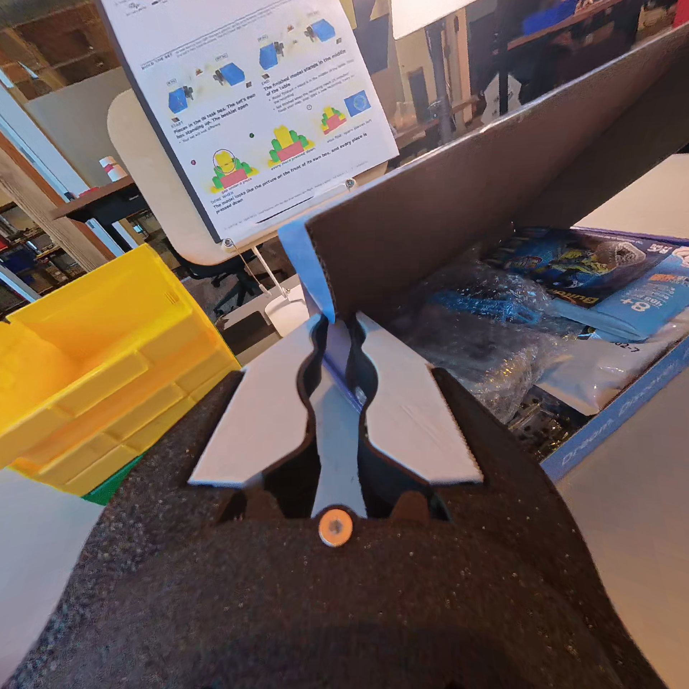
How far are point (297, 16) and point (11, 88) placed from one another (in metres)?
3.865

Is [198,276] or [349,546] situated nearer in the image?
[349,546]

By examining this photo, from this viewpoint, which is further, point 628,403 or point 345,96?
point 345,96

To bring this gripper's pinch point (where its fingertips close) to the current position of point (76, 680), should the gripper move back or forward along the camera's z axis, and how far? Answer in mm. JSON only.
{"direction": "back", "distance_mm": 116}

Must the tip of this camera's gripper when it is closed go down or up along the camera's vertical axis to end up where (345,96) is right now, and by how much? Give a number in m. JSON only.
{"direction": "up", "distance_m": 0.324}

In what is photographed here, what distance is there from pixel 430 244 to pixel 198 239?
35.3 centimetres

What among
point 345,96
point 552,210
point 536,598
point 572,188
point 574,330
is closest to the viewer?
point 536,598

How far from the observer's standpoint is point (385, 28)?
0.909 meters

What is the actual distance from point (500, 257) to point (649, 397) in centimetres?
18.5

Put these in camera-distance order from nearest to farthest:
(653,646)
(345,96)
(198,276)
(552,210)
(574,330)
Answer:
1. (653,646)
2. (574,330)
3. (552,210)
4. (345,96)
5. (198,276)

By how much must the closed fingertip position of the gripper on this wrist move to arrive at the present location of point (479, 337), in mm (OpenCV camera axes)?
(107, 9, 77)

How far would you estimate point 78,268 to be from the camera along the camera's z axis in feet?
13.933

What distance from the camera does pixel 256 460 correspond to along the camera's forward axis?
68 mm

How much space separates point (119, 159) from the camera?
2.864m

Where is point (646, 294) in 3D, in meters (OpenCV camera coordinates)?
(0.236, -0.039, 0.226)

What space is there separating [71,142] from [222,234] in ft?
12.165

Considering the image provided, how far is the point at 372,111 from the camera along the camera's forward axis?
0.399 meters

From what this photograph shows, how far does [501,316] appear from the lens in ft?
0.812

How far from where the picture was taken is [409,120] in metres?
1.814

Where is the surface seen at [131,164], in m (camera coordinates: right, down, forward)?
(-0.290, -0.244, 0.393)

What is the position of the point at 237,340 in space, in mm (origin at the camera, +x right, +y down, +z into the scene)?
(-200, -8, 540)

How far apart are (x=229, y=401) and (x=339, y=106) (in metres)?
0.463

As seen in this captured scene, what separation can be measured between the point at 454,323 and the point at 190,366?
272mm

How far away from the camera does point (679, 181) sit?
0.413m

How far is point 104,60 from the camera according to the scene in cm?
296.8

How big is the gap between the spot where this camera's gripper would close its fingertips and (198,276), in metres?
2.191

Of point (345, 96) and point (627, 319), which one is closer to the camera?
point (627, 319)
